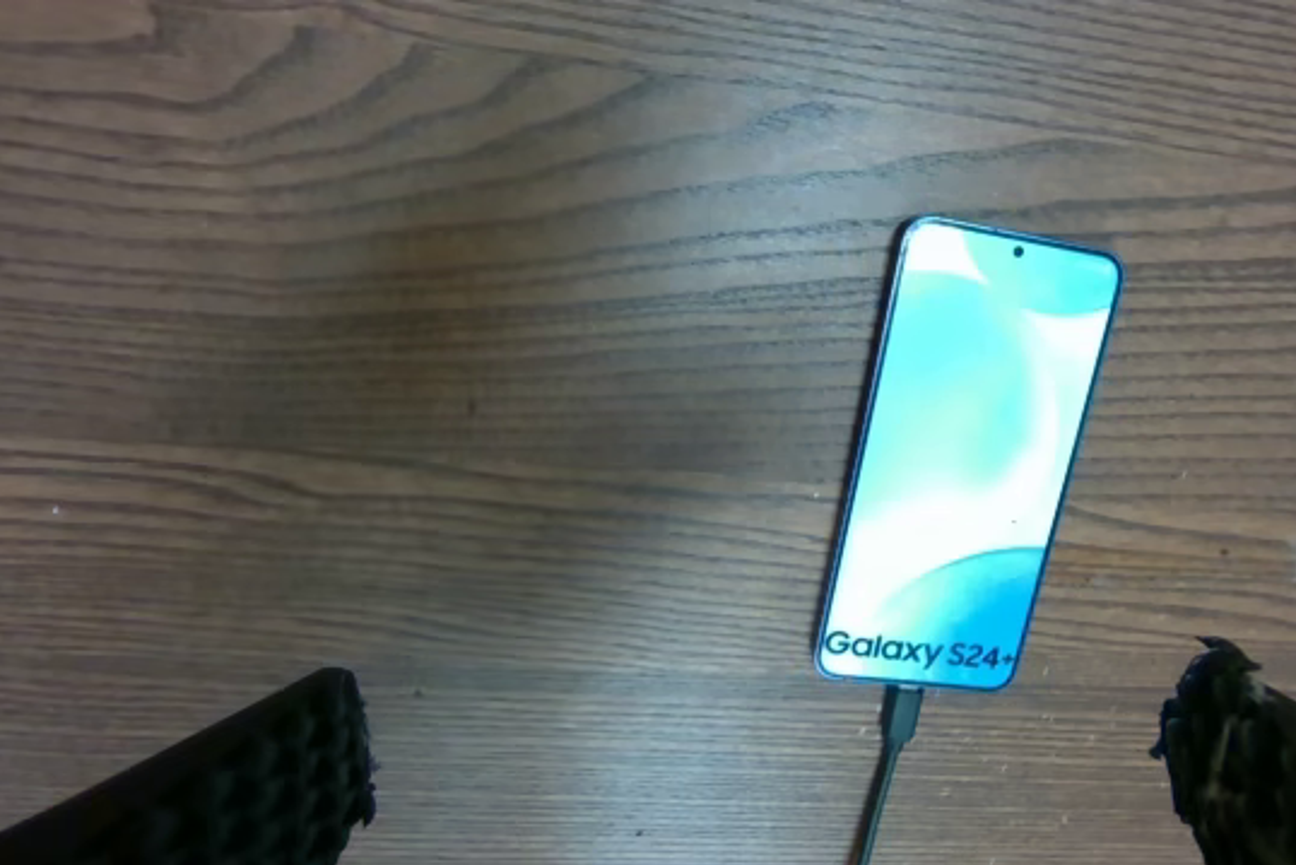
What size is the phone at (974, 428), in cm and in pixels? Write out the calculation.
True span ≈ 15.6 cm
Edges: (920, 685), (1015, 235)
Span in the image = √((1015 - 920)² + (685 - 235)²) = 460 px
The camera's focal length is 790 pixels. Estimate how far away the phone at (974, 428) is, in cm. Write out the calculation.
Depth = focal length · true span / span in the image = 790 · 15.6 / 460 = 26.8 cm
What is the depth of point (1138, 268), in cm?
26.0
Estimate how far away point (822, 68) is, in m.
0.232
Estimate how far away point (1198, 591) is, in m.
0.295
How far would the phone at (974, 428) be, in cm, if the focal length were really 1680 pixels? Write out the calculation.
Depth = focal length · true span / span in the image = 1680 · 15.6 / 460 = 57.0 cm
